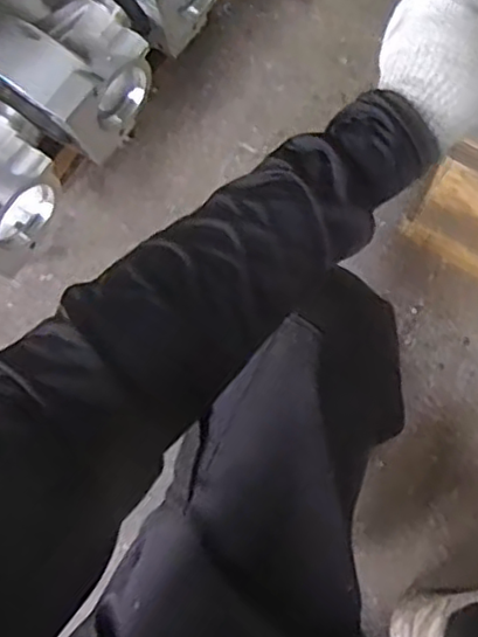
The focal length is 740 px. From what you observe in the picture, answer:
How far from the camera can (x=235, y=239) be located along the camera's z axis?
361 mm

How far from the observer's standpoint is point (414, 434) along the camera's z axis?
0.943m

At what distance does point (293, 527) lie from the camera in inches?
21.28

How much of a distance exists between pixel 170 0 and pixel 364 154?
1.623 feet

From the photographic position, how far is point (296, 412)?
1.702 ft

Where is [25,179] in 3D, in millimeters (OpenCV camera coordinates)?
(-211, -141, 748)

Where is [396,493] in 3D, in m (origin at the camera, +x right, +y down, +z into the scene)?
(0.195, 0.208, 0.936)

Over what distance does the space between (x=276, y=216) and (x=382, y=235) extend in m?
0.630

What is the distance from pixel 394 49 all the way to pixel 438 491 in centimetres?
66.7

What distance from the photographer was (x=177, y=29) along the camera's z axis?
0.819 m

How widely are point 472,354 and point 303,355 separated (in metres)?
0.514

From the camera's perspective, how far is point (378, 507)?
933 millimetres

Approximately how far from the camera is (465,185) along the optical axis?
746 millimetres

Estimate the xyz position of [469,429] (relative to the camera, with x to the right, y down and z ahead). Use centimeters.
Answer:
(29.0, 13.5, 94.2)

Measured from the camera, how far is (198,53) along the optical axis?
3.350 ft

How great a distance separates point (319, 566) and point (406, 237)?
1.710ft

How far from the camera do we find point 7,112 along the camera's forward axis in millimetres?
787

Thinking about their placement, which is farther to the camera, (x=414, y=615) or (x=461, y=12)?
(x=414, y=615)

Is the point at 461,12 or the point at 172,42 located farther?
the point at 172,42

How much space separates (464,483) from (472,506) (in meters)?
0.028
